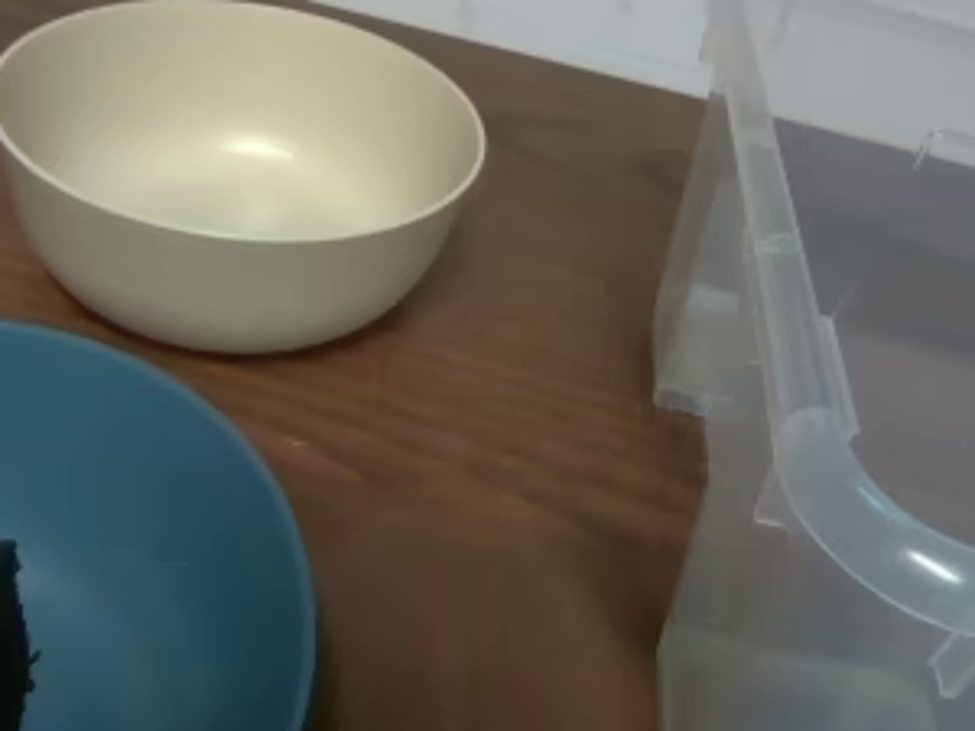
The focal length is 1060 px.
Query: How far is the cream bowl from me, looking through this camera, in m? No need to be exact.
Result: 0.44 meters
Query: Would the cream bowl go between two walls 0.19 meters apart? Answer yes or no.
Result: yes
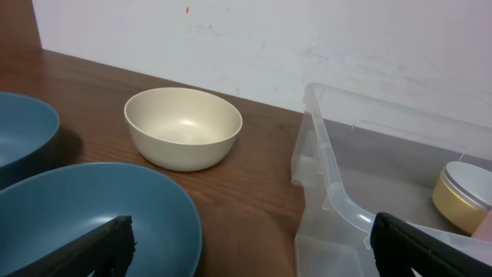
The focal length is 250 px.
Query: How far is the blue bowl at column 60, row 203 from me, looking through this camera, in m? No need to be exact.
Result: 0.24 meters
